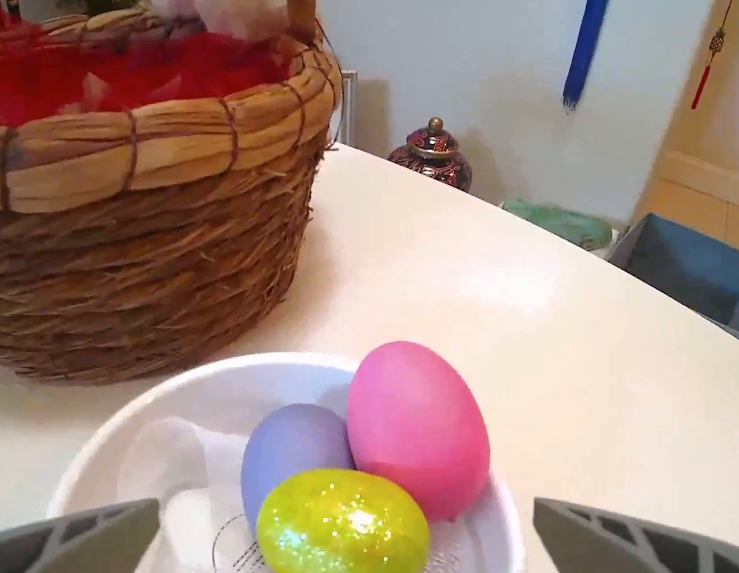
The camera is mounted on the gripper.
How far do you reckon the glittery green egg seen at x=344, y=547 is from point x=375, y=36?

~59.4 inches

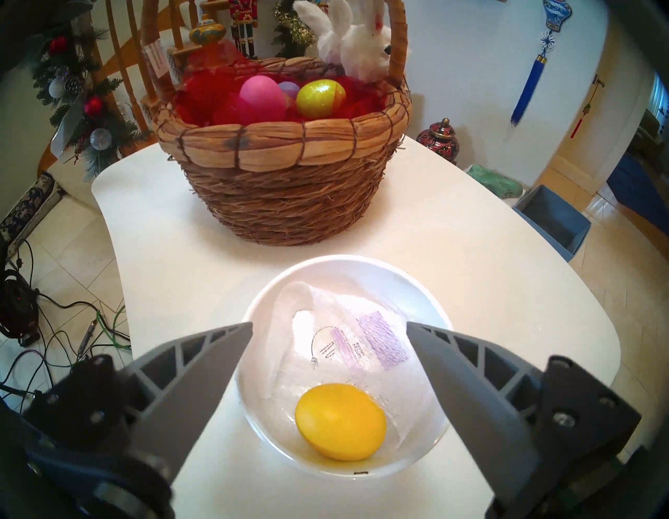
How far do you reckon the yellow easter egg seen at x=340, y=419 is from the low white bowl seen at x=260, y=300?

~3.4 inches

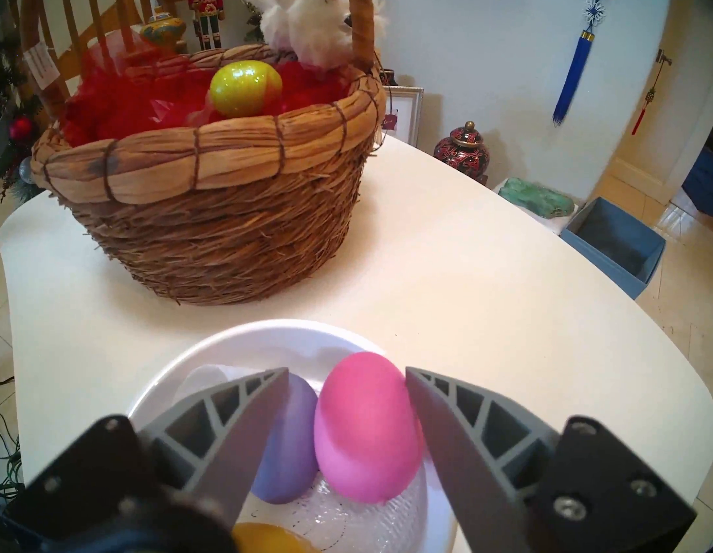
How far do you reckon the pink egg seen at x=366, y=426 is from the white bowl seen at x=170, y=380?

~3.7 inches

